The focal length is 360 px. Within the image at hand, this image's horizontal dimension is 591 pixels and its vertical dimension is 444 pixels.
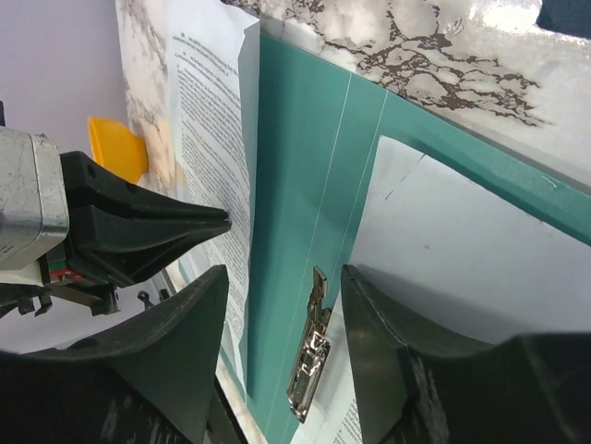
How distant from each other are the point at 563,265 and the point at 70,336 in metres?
0.910

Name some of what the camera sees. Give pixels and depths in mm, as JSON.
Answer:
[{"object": "clip", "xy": [312, 356], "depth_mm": 187}]

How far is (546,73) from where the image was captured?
86mm

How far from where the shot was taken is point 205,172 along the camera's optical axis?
0.994ft

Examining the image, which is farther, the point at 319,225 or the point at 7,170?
the point at 319,225

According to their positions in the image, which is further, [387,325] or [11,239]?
[11,239]

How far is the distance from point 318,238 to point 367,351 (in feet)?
0.296

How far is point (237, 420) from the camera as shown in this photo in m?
0.378

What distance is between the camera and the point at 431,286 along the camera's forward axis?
127 millimetres

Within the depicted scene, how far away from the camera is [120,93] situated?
555 millimetres

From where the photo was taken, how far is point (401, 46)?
0.393 feet

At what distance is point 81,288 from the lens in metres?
0.207

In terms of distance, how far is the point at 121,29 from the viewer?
47.4 cm

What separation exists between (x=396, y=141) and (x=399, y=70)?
0.077 feet

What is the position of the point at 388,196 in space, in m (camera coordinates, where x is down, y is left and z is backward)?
(-0.010, -0.034, -0.136)

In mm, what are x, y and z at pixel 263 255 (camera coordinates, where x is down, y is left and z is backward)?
(21, 23, -239)

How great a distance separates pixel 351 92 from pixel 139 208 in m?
0.138

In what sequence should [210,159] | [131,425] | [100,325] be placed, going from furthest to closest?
[100,325]
[210,159]
[131,425]
